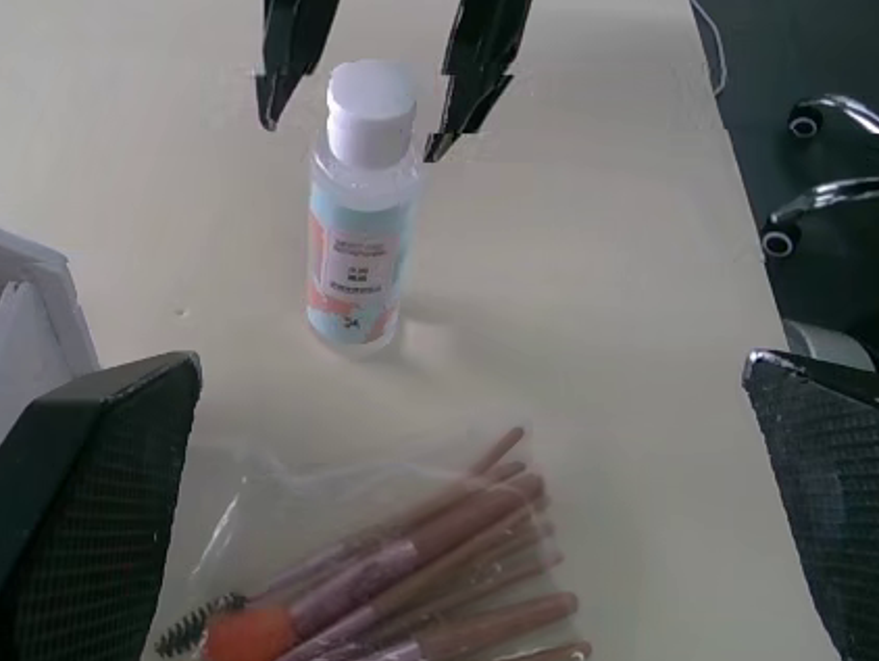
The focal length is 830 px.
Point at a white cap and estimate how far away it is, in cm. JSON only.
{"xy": [369, 99], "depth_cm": 20.3}
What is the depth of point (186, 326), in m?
0.276
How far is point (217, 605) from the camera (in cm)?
21.4
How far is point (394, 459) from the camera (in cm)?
25.3
